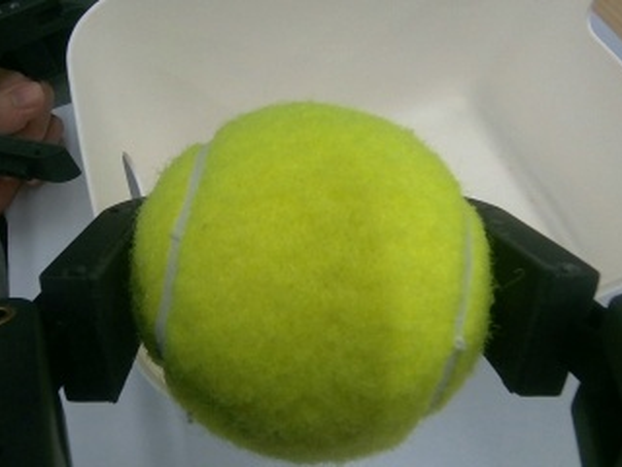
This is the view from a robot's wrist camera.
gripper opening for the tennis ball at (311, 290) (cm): 5.8
